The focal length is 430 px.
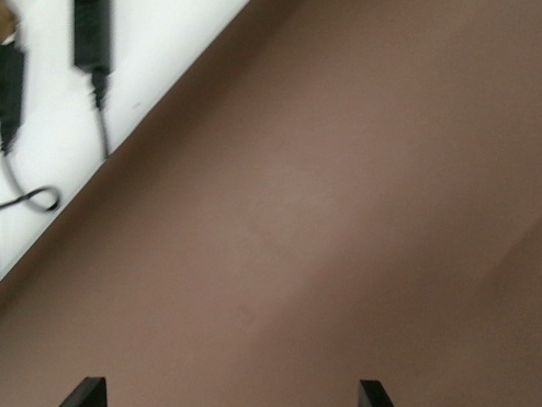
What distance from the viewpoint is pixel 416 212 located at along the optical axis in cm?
50.0

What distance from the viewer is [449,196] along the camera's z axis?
496 millimetres

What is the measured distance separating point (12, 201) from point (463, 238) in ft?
1.860

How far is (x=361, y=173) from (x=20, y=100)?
443mm

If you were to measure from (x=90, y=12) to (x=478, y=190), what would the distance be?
506 mm

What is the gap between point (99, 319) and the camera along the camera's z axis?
0.539m

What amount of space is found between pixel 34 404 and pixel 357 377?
0.428 metres

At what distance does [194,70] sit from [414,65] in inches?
10.31

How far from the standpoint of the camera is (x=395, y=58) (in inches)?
19.98

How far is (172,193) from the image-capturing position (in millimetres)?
533

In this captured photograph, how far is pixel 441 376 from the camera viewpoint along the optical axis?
1.599ft

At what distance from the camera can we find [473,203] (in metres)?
0.493

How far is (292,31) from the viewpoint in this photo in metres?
0.522

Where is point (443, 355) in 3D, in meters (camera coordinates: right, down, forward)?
(0.201, 0.178, 0.488)

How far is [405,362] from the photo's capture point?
493 mm

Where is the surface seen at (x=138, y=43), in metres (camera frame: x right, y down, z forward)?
(-0.167, -0.201, 0.542)

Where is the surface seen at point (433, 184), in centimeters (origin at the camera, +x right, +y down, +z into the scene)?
(18.9, -2.1, 49.9)

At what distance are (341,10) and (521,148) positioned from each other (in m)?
0.261
